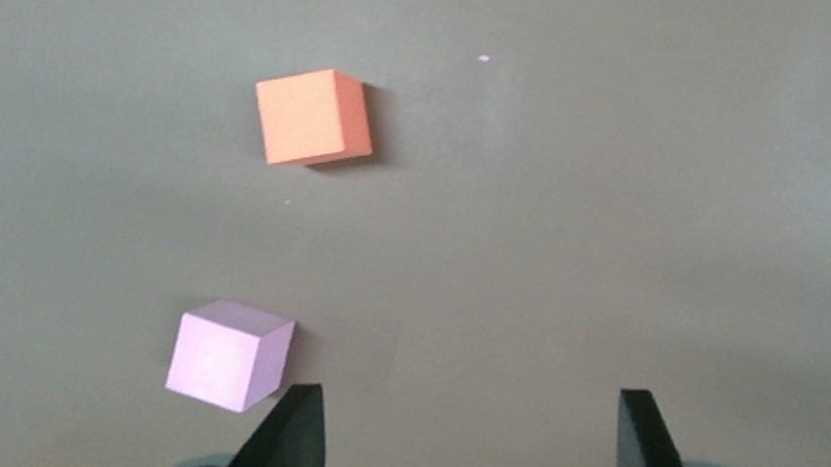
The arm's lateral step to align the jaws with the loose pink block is 20.2 centimeters to the left.
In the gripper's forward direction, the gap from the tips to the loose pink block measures 32.3 centimeters.
